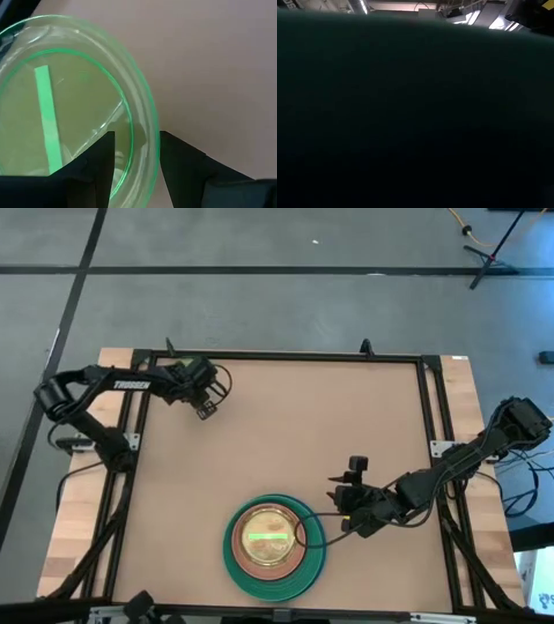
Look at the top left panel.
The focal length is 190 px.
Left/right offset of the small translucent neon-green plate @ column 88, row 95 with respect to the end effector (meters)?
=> Looks like 0.030m left.
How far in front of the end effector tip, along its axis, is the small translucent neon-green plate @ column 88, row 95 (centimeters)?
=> 2.3cm from the fingertips.
